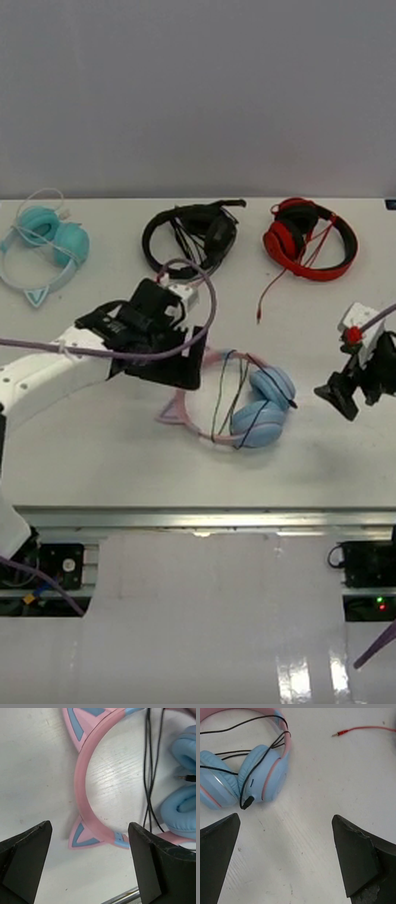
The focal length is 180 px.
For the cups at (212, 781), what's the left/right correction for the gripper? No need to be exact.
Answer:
The arm's lateral step to align the jaws with the cups at (212, 781) is 4 in left.
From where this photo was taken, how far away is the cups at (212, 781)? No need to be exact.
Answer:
Measured from the camera, the cups at (212, 781) is 9 in away.
